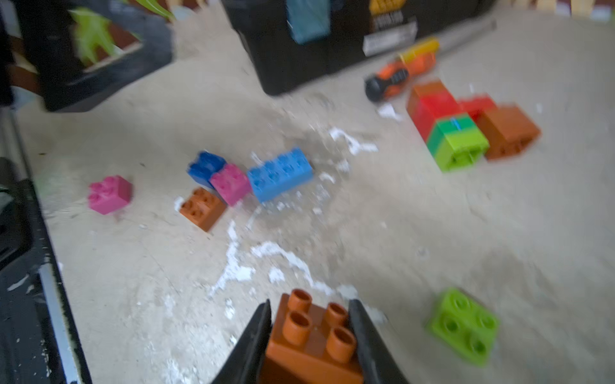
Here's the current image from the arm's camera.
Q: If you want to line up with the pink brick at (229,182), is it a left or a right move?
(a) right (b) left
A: (b)
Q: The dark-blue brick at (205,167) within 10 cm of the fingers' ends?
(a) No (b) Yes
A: (a)
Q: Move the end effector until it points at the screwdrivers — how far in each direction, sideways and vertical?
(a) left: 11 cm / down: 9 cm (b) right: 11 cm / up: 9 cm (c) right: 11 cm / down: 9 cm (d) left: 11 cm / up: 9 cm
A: (b)
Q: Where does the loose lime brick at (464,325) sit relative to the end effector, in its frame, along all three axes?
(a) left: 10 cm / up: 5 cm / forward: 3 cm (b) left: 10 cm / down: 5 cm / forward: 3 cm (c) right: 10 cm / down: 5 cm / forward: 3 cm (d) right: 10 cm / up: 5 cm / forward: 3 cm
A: (c)
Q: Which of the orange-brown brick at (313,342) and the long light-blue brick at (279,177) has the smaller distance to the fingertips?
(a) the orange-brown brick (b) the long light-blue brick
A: (a)
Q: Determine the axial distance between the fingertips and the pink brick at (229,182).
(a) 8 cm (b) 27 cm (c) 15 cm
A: (c)
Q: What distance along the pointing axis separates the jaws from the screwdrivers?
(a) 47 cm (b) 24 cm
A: (b)
